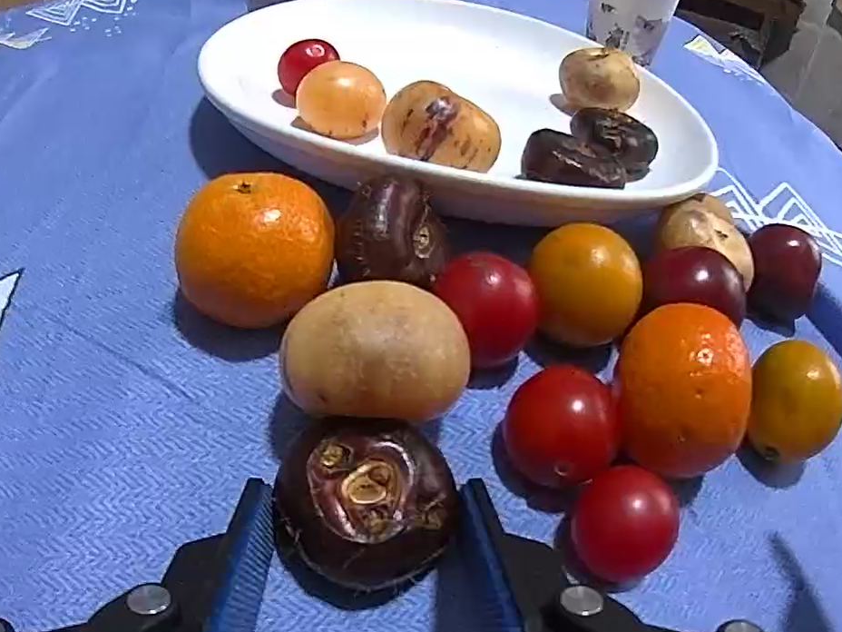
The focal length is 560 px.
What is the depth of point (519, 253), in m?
0.196
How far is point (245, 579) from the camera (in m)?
0.094
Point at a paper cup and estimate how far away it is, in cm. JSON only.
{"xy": [631, 7], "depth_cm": 29.9}
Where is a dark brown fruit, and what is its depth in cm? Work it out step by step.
Location: (363, 490)
Opposite edges: (275, 506), (456, 506)
Size in the image = 456 - 275 = 181 px
Actual size ≈ 3.8 cm
Depth = focal length * actual size / size in the image = 560 * 3.8 / 181 = 11.8 cm
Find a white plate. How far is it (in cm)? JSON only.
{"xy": [499, 60], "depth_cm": 31.2}
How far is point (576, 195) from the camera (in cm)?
16.0
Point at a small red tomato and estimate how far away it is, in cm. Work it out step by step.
Location: (489, 294)
Opposite edges: (467, 254), (518, 353)
Size in the image = sqrt((518 - 467)^2 + (353 - 254)^2) = 111 px
Actual size ≈ 3.0 cm
Depth = focal length * actual size / size in the image = 560 * 3.0 / 111 = 15.1 cm
